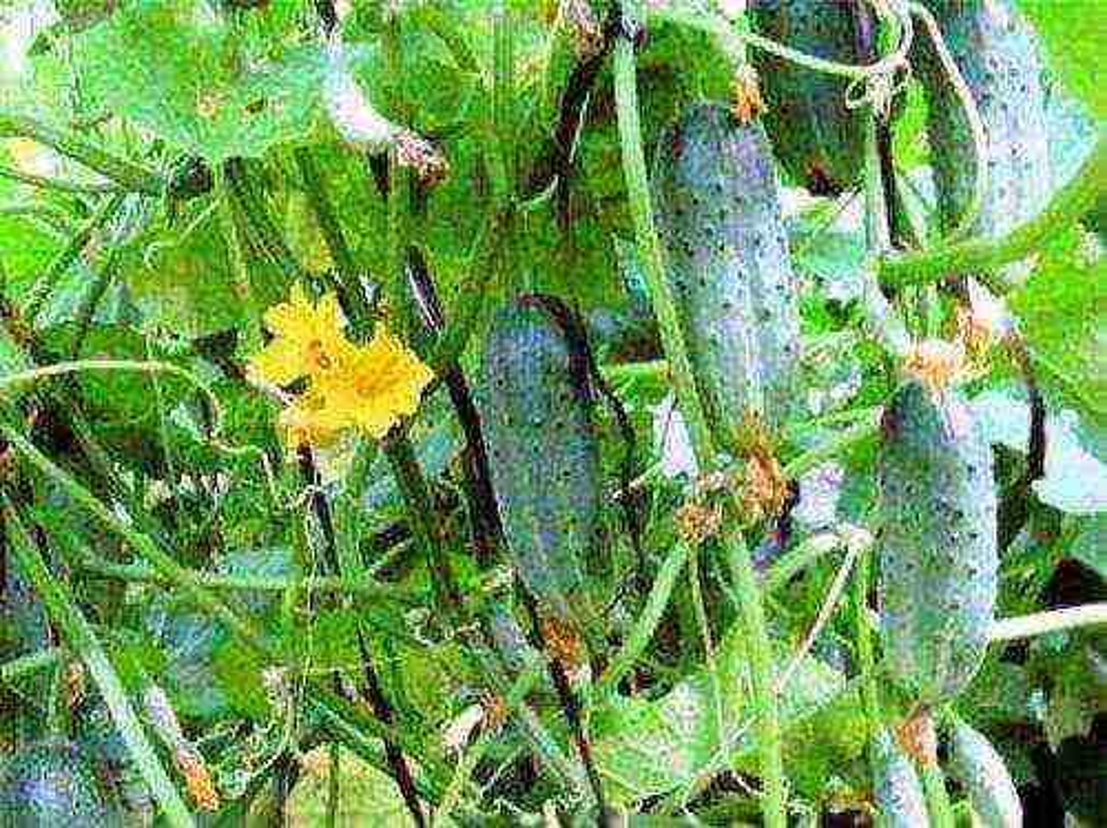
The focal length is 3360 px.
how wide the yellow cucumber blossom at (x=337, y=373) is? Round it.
0.04 m
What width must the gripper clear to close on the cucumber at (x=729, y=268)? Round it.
0.03 m
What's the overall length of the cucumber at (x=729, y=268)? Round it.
0.09 m
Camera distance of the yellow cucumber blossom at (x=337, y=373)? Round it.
1.01 m
